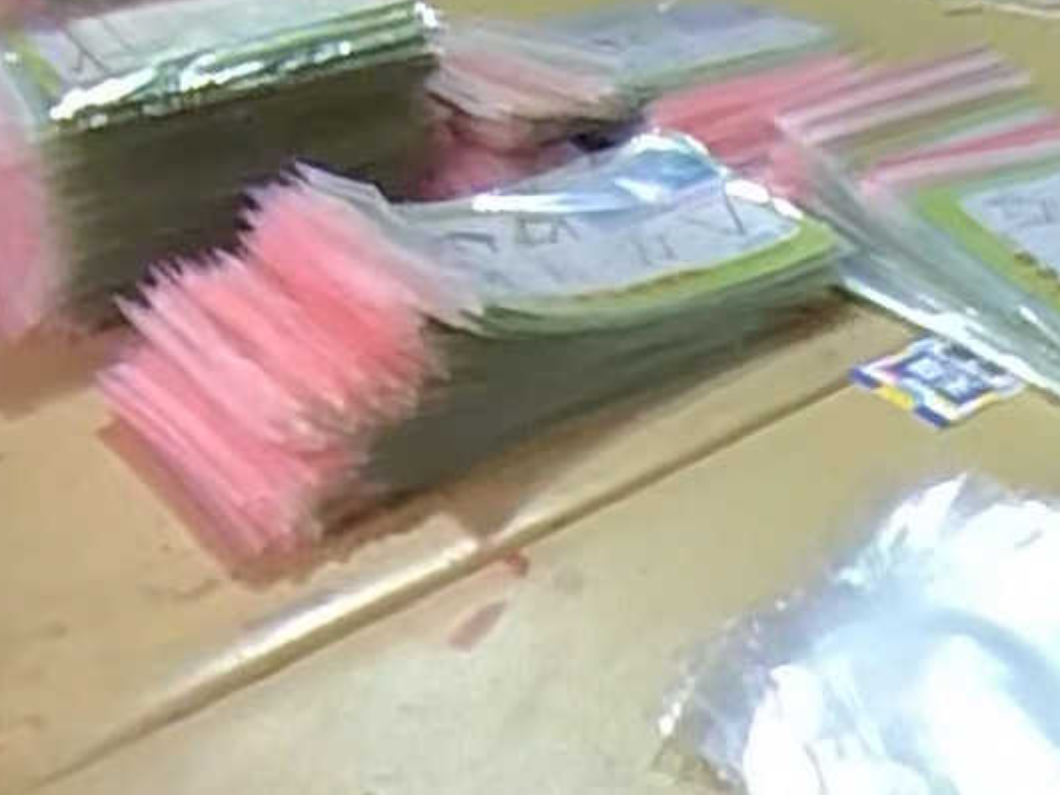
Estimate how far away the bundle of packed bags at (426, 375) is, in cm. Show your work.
Opposite edges: (140, 445), (730, 167)
Physical size ≈ 31.0 cm
Size in pixels = sqrt((730 - 140)^2 + (445 - 167)^2) = 652 px
Focal length ≈ 1540 px
Depth = focal length * physical size / size in pixels = 1540 * 31.0 / 652 = 73.2 cm
